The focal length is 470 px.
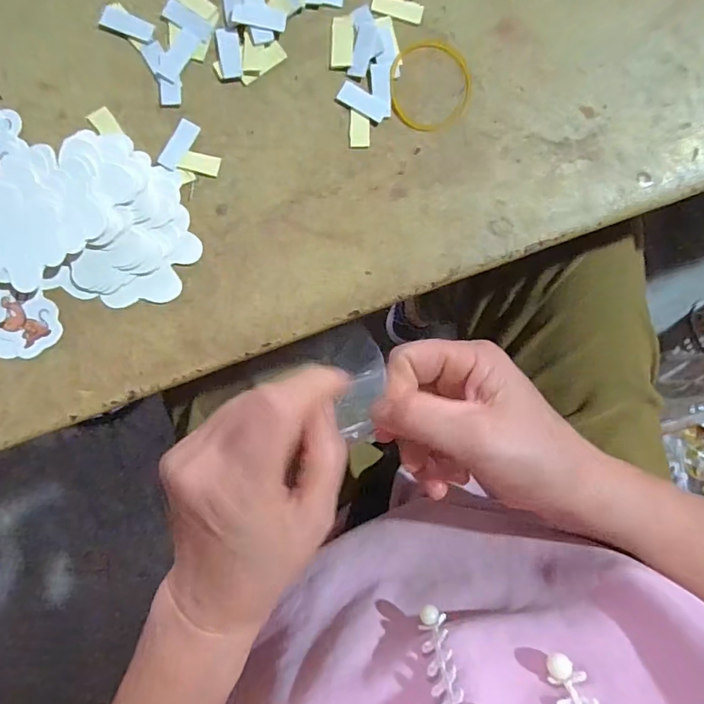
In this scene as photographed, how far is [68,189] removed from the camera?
0.248 metres

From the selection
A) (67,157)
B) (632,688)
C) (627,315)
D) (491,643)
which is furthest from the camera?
(627,315)

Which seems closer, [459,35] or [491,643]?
[491,643]

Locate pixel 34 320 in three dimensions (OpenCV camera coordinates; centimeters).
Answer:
(-17.1, -1.7, 25.4)

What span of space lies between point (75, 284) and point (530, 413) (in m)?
0.245

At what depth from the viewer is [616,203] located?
0.261 meters

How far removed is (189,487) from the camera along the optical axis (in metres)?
0.198

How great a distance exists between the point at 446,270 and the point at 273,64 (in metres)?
0.148

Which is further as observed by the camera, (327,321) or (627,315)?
(627,315)

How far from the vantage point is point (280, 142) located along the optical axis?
25.9 centimetres

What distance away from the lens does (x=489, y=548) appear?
0.932 feet

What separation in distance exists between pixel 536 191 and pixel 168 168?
0.202m

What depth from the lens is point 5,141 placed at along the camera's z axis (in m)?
0.255

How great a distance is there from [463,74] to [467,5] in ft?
0.122

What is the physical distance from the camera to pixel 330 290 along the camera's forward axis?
26.2cm

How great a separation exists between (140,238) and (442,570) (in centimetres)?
25.8

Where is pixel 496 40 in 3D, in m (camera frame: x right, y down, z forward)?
(0.079, -0.172, 0.261)

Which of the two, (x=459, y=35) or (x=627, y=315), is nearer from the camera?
(x=459, y=35)

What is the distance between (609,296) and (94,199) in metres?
0.366

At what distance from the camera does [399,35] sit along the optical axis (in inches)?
10.25

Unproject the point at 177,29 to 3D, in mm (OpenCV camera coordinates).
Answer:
(-95, -176, 258)

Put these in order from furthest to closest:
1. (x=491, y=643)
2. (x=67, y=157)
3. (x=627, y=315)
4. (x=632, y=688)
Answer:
(x=627, y=315) > (x=67, y=157) > (x=491, y=643) > (x=632, y=688)

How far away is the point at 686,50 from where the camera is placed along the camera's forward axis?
10.18 inches
